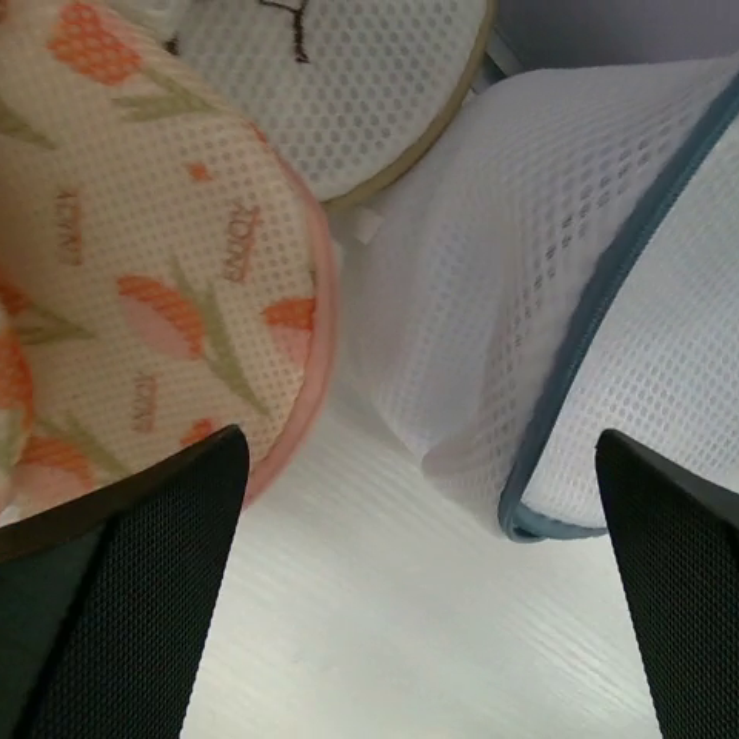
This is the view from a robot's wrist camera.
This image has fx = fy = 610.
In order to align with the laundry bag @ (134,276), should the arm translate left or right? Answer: From what I can see, left.
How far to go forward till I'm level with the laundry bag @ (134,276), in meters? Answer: It's 0.042 meters.
